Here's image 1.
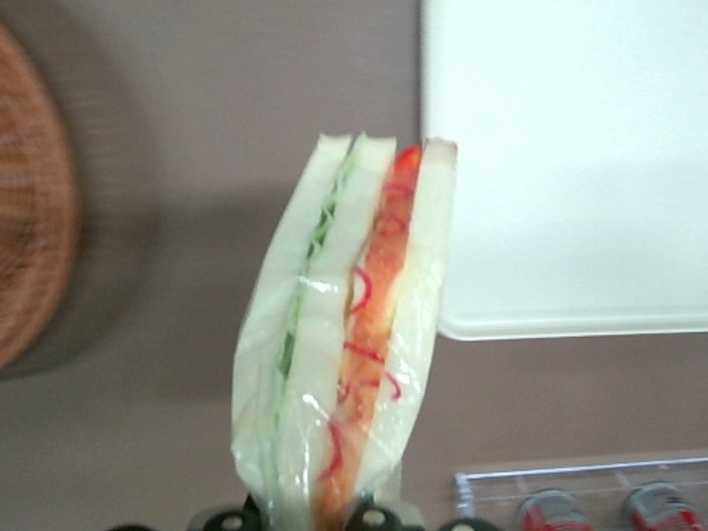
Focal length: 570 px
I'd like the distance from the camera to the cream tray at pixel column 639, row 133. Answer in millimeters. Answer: 391 millimeters.
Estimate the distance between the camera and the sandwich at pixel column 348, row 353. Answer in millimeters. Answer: 136 millimeters.
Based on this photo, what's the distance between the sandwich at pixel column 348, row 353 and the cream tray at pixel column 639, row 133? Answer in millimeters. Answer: 348 millimeters.
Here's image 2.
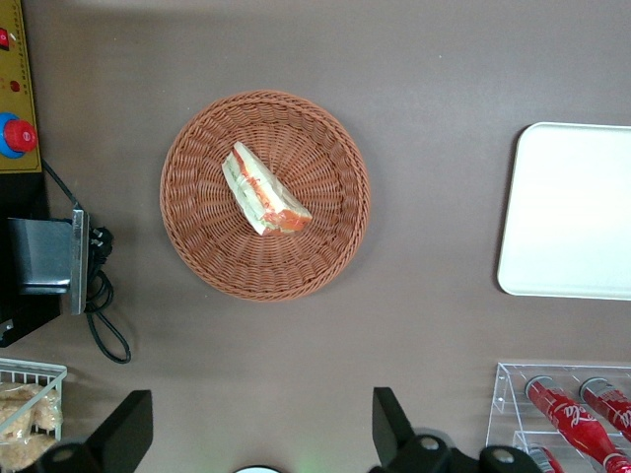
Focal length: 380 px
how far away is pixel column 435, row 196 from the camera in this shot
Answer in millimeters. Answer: 585 millimeters.
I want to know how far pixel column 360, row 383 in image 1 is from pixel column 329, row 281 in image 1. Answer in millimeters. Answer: 28 millimeters.
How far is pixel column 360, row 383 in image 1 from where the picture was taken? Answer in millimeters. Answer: 133 millimeters.
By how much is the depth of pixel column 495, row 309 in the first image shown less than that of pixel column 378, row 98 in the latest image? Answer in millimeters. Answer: 128 millimeters.
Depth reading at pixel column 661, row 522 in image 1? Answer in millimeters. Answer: 453 millimeters.
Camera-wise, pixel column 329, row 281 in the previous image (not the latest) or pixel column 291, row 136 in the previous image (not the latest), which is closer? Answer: Pixel column 329, row 281 in the previous image (not the latest).
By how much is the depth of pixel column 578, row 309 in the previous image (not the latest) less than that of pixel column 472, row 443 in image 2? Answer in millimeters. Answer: 244 millimeters.
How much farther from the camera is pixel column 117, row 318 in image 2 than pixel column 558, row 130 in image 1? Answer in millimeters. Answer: 239 millimeters.
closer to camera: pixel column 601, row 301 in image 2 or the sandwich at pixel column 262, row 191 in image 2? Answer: The sandwich at pixel column 262, row 191 in image 2.
